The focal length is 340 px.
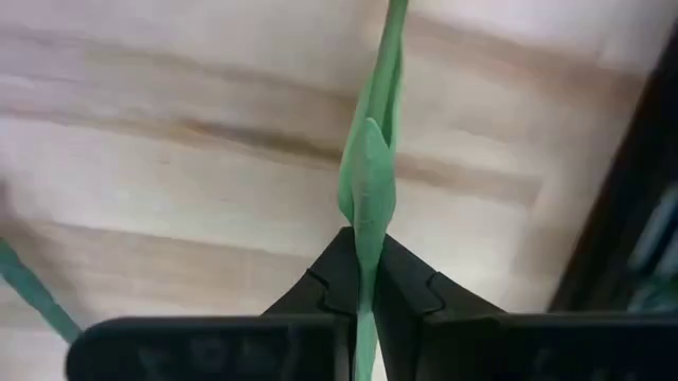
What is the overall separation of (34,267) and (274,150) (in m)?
0.097

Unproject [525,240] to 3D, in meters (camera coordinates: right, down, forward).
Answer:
(0.077, 0.022, 0.141)

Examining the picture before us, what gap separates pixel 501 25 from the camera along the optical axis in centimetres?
11.4

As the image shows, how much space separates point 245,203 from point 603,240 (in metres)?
0.142

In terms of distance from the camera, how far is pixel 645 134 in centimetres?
12.8

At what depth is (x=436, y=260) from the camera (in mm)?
140

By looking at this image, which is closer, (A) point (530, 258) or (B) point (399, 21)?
(B) point (399, 21)

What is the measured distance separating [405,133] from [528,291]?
3.58 inches

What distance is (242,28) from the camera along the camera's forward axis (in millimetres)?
107

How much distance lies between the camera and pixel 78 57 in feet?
0.344

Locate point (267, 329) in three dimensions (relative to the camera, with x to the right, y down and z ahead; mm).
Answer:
(-7, 14, 35)

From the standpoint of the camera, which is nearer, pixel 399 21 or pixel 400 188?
pixel 399 21

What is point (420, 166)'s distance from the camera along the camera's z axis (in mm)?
126

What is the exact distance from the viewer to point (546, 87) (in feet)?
0.399

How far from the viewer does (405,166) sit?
0.413ft

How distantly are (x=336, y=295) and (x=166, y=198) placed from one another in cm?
8.3

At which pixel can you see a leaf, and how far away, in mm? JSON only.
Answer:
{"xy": [368, 201], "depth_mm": 93}
